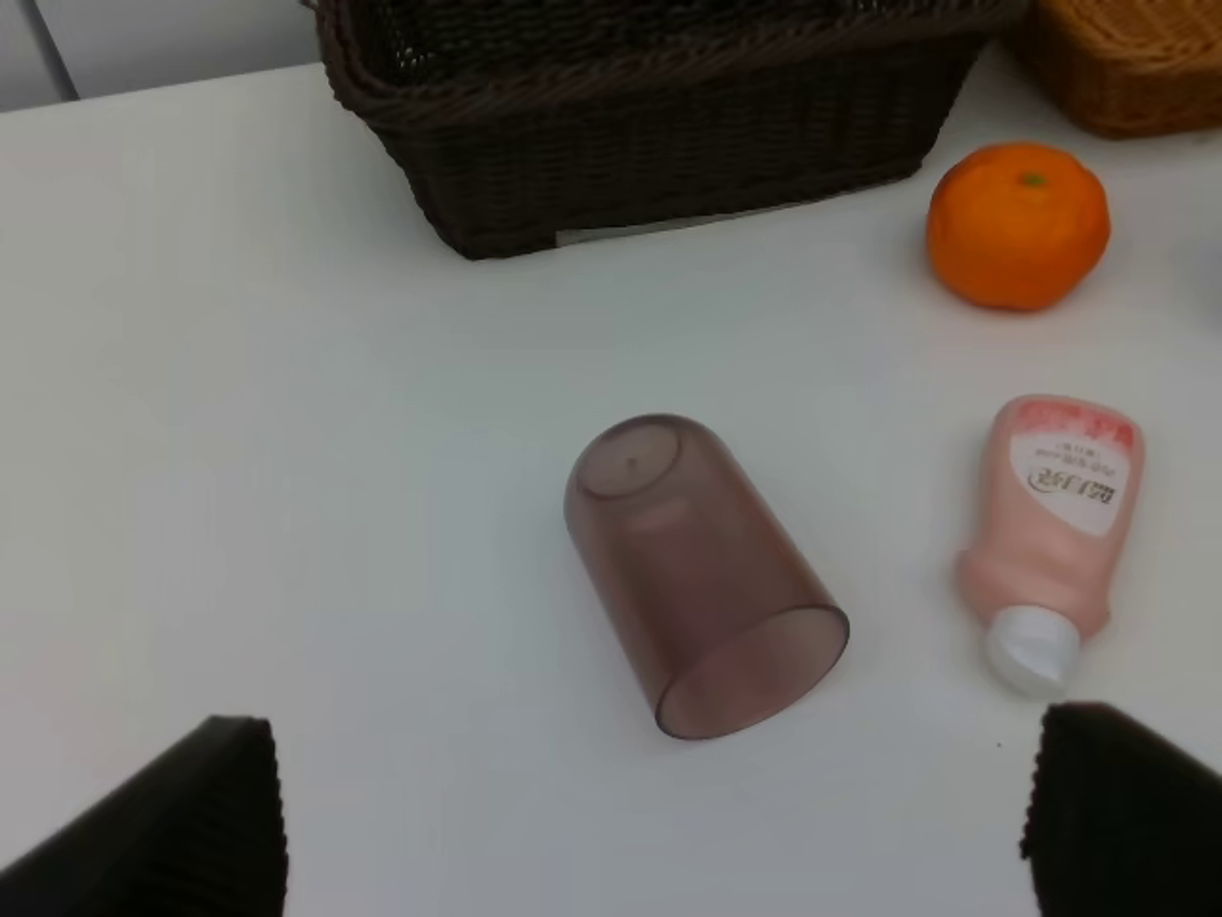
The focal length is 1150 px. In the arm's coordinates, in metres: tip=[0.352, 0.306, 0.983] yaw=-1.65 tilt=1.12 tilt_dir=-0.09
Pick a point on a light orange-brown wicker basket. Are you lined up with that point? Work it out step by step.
Light orange-brown wicker basket: pixel (1131, 67)
Where the gripper would land if lowered straight down: below the image
Offset right in the image ≈ 0.208 m
Offset up in the image ≈ 0.370 m
Image right, in the arm's axes = (cos(yaw), sin(yaw)) = (cos(-1.65), sin(-1.65)) = (-0.079, -0.997)
Image up, in the arm's axes = (-sin(yaw), cos(yaw)) = (0.997, -0.079)
Move = offset right · image right + offset up · image up = 0.208 · (-0.079, -0.997) + 0.370 · (0.997, -0.079) = (0.352, -0.237) m
Target = tip + move = (0.352, 0.306) + (0.352, -0.237) = (0.704, 0.069) m
Distance to move = √(0.352² + (-0.237)²) = 0.424 m
Lined up (within 0.02 m)? 0.424 ≥ 0.02, so no
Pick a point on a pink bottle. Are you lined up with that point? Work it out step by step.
Pink bottle: pixel (1062, 457)
Where the gripper would land if lowered straight down: below the image
Offset right in the image ≈ 0.145 m
Offset up in the image ≈ 0.189 m
Image right, in the arm's axes = (cos(yaw), sin(yaw)) = (cos(-1.65), sin(-1.65)) = (-0.079, -0.997)
Image up, in the arm's axes = (-sin(yaw), cos(yaw)) = (0.997, -0.079)
Move = offset right · image right + offset up · image up = 0.145 · (-0.079, -0.997) + 0.189 · (0.997, -0.079) = (0.177, -0.159) m
Target = tip + move = (0.352, 0.306) + (0.177, -0.159) = (0.529, 0.147) m
Distance to move = √(0.177² + (-0.159)²) = 0.238 m
Lined up (within 0.02 m)? 0.238 ≥ 0.02, so no
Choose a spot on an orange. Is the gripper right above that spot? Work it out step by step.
Orange: pixel (1020, 224)
Where the gripper would land if lowered straight down: below the image
Offset right in the image ≈ 0.154 m
Offset up in the image ≈ 0.297 m
Image right, in the arm's axes = (cos(yaw), sin(yaw)) = (cos(-1.65), sin(-1.65)) = (-0.079, -0.997)
Image up, in the arm's axes = (-sin(yaw), cos(yaw)) = (0.997, -0.079)
Move = offset right · image right + offset up · image up = 0.154 · (-0.079, -0.997) + 0.297 · (0.997, -0.079) = (0.284, -0.177) m
Target = tip + move = (0.352, 0.306) + (0.284, -0.177) = (0.636, 0.129) m
Distance to move = √(0.284² + (-0.177)²) = 0.335 m
Lined up (within 0.02 m)? 0.335 ≥ 0.02, so no
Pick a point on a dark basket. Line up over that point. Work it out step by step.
Dark basket: pixel (537, 119)
Where the gripper would land if lowered straight down: below the image
Offset right in the image ≈ -0.029 m
Offset up in the image ≈ 0.327 m
Image right, in the arm's axes = (cos(yaw), sin(yaw)) = (cos(-1.65), sin(-1.65)) = (-0.079, -0.997)
Image up, in the arm's axes = (-sin(yaw), cos(yaw)) = (0.997, -0.079)
Move = offset right · image right + offset up · image up = -0.029 · (-0.079, -0.997) + 0.327 · (0.997, -0.079) = (0.328, 0.003) m
Target = tip + move = (0.352, 0.306) + (0.328, 0.003) = (0.680, 0.309) m
Distance to move = √(0.328² + 0.003²) = 0.328 m
Lined up before the move (within 0.02 m)? 0.328 ≥ 0.02, so no
